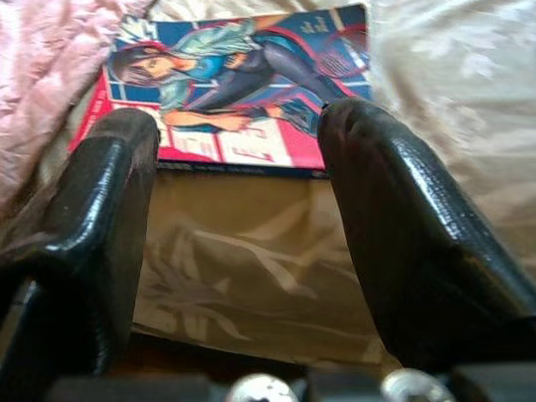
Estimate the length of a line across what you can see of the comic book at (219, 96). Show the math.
Physical span ≈ 20.8 cm
Edges: (91, 102), (370, 90)
Apparent span = √((370 − 91)² + (102 − 90)²) = 279 px
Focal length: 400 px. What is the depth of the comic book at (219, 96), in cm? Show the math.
Distance = focal length × physical span ÷ apparent span = 400 × 20.8 ÷ 279 = 29.8 cm
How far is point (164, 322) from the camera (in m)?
0.38
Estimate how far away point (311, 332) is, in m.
0.33
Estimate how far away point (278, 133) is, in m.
0.27
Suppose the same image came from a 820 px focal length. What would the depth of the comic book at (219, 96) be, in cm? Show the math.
Distance = focal length × physical span ÷ apparent span = 820 × 20.8 ÷ 279 = 61.1 cm
